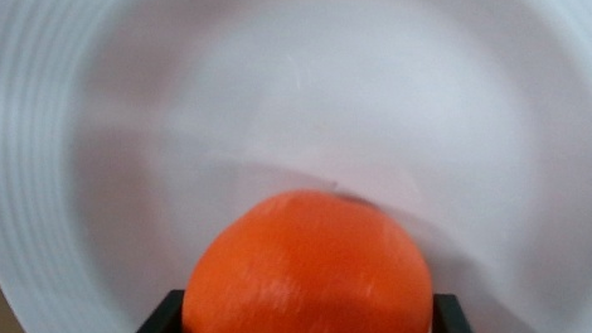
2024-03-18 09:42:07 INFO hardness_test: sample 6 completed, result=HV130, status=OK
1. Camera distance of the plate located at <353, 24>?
It's 14.3 cm away.
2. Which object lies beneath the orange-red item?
A white dish with ridges near its rim lies beneath the orange-red item.
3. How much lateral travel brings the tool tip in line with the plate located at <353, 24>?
About 1.3 cm right.
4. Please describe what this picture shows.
The picture shows a close, slightly blurred view of a rounded orange-red object in a white dish with concentric ridges, with dark gripper fingers at the bottom edge.
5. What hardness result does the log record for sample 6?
HV130
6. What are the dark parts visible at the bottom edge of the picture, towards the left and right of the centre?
They appear to be the fingers of the gripper.
